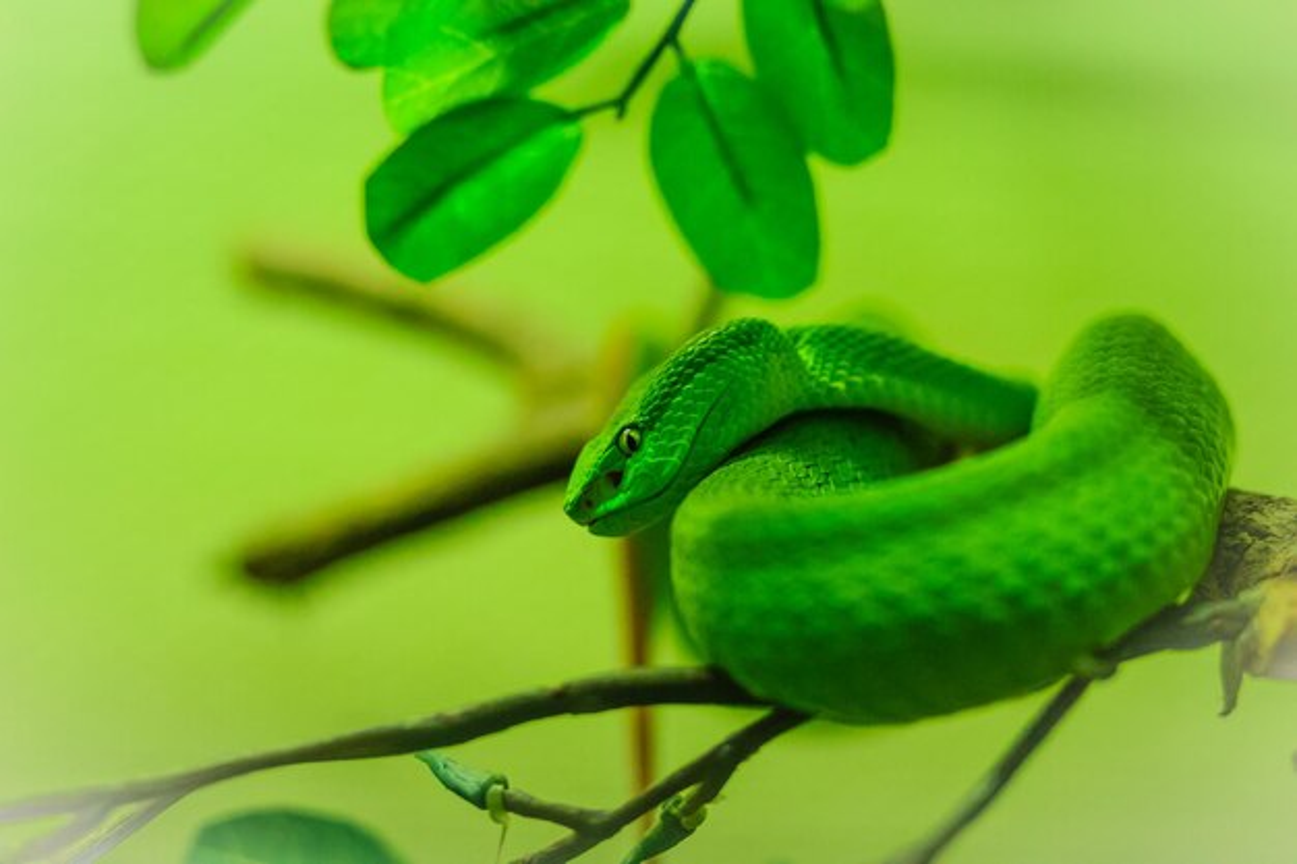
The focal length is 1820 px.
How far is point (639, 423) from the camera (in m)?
0.276
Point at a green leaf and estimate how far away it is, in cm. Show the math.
Location: (736, 181)
Edges: (684, 65), (786, 295)
Size in pixels = √((786 - 684)² + (295 - 65)²) = 252 px
Real size ≈ 4.2 cm
Distance = focal length × real size / size in pixels = 1820 × 4.2 / 252 = 30.3 cm
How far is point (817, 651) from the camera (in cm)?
25.2
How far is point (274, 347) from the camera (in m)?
0.413
